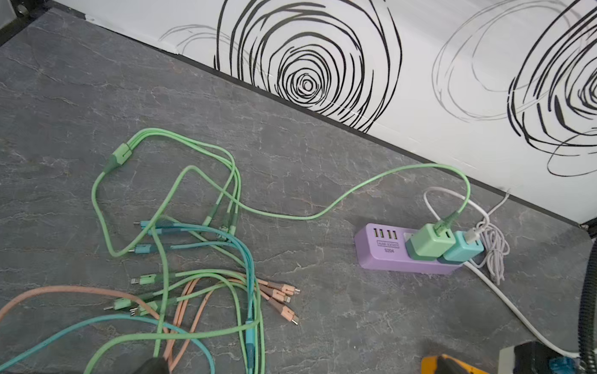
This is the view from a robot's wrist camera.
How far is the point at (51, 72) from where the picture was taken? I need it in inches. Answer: About 14.6 in from the camera.
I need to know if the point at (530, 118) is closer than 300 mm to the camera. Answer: no
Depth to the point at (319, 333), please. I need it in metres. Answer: 0.311 m.
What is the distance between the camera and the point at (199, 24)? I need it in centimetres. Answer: Roughly 47.9 cm from the viewpoint.
